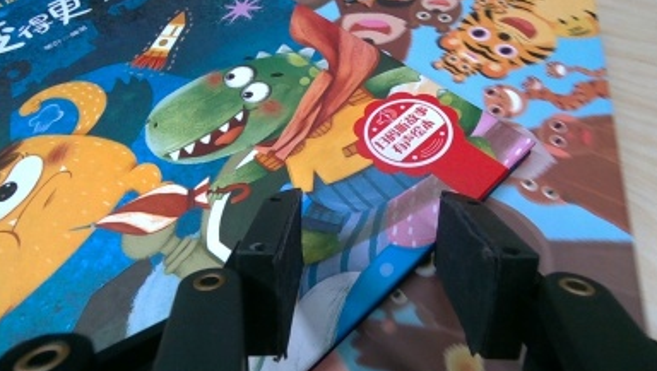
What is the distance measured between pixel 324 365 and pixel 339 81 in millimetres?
92

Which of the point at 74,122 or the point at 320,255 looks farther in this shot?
the point at 74,122

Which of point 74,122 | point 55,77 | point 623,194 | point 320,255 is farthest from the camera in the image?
point 55,77

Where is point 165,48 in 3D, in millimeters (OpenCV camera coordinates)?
(-71, -59, 162)

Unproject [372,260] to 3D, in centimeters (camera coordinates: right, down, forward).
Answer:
(1.1, 1.9, 9.1)

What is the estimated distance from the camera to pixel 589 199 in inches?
4.52

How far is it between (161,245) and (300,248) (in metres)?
0.039

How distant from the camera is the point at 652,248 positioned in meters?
0.131

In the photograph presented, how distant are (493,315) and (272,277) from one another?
39 mm

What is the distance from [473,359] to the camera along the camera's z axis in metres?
0.096

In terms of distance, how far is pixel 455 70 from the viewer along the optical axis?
0.152m

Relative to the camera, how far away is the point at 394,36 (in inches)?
6.62

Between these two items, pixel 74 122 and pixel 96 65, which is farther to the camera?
pixel 96 65

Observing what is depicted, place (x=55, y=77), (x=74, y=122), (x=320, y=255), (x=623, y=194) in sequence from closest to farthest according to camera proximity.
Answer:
1. (x=320, y=255)
2. (x=623, y=194)
3. (x=74, y=122)
4. (x=55, y=77)

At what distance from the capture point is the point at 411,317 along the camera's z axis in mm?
103

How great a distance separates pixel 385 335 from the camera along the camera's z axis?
0.102m

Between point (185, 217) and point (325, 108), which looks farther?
point (325, 108)

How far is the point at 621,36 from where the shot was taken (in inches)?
7.31

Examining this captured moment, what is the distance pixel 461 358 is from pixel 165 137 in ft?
0.369

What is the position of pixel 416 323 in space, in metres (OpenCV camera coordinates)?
(0.024, 0.038, 0.102)

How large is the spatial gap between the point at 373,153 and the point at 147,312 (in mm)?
72

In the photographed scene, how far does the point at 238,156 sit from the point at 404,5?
0.393 ft

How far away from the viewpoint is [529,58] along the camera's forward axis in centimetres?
15.0
